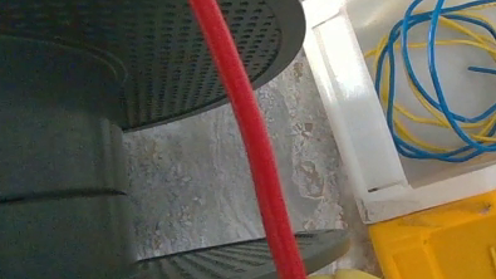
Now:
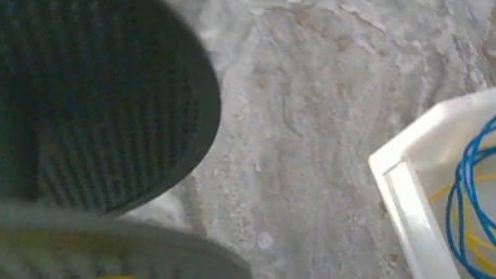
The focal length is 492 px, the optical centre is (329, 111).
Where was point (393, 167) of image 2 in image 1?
[325, 21]
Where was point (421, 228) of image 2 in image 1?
[355, 92]
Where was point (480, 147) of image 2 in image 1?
[414, 12]
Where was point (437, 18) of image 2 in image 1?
out of view
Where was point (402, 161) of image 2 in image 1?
[339, 14]
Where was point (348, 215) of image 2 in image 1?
hidden
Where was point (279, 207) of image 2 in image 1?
hidden
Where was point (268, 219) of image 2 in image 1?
hidden
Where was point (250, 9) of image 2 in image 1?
out of view
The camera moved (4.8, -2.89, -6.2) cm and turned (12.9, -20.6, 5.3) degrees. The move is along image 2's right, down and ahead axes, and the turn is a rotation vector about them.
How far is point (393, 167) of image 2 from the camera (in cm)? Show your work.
Same point in image 1: (325, 21)
Lens distortion: small
Corrected for the turn = (325, 21) rotated by (-12.9, 20.6, -5.3) degrees = (505, 124)
Disparity in x = 505 - 393 = 112 px
Pixels from centre = 505 - 329 = 176 px
Depth = (focal length * move right - pixels from centre * move ahead) / disparity = (492 * 4.8 - 176 * (-6.2)) / 112 = (2361.6 - (-1091.2)) / 112 = 3452.8 / 112 = 30.8 cm
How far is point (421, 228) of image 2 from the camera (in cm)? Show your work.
Same point in image 1: (355, 92)
Lens distortion: small
Corrected for the turn = (355, 92) rotated by (-12.9, 20.6, -5.3) degrees = (550, 197)
Disparity in x = 550 - 421 = 129 px
Pixels from centre = 550 - 329 = 221 px
Depth = (focal length * move right - pixels from centre * move ahead) / disparity = (492 * 4.8 - 221 * (-6.2)) / 129 = (2361.6 - (-1370.2)) / 129 = 3731.8 / 129 = 28.9 cm
